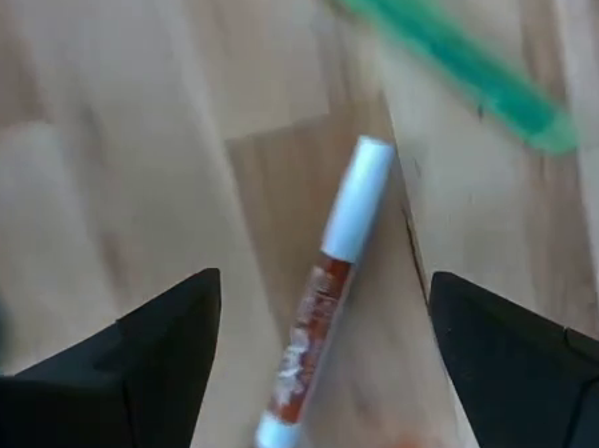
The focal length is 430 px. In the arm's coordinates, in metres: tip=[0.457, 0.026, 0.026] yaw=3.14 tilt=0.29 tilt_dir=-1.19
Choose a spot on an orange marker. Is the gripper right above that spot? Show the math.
Orange marker: pixel (364, 182)
Going straight down, the gripper lands at: (336, 291)
Gap right in the image ≈ 0.007 m
Gap up in the image ≈ 0.028 m
Image right, in the arm's axes = (cos(yaw), sin(yaw)) = (cos(3.14), sin(3.14)) = (-1.000, 0.002)
Image up, in the arm's axes = (-sin(yaw), cos(yaw)) = (-0.002, -1.000)
Move = gap right · image right + gap up · image up = 0.007 · (-1.000, 0.002) + 0.028 · (-0.002, -1.000) = (-0.007, -0.028) m
New position = tip + move = (0.457, 0.026) + (-0.007, -0.028) = (0.450, -0.002) m
Distance to move = √((-0.007)² + (-0.028)²) = 0.029 m
Lined up (within 0.02 m)? 0.029 ≥ 0.02, so no
